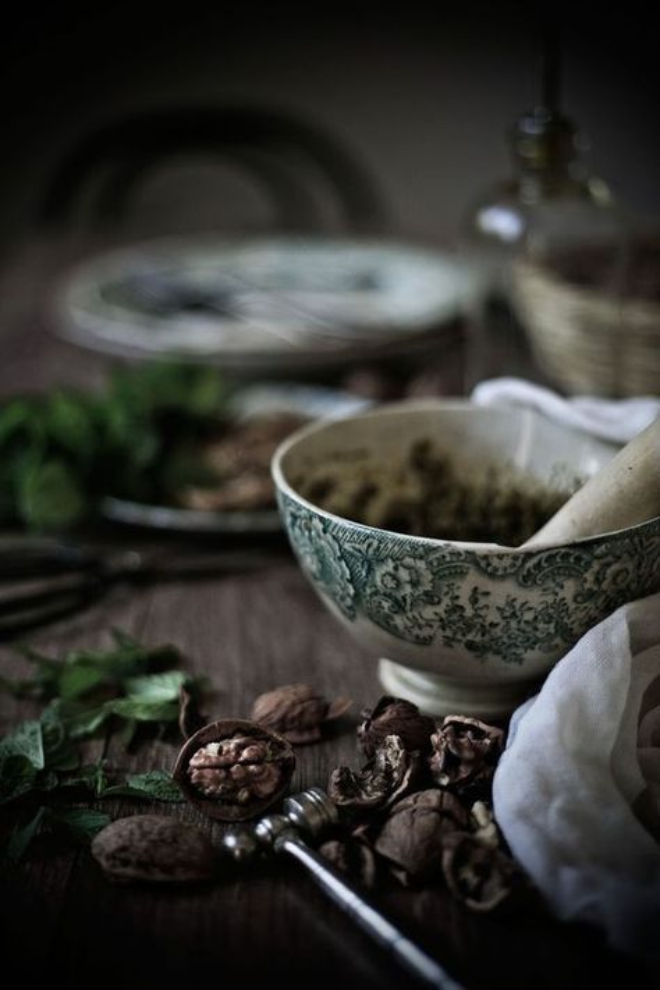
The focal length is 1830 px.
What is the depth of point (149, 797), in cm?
61.6
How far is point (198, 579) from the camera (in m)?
0.80
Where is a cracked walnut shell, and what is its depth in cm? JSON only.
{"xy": [234, 769], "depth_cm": 60.6}
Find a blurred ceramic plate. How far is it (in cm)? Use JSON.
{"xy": [261, 300], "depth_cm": 110.6}
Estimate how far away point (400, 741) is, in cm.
61.5
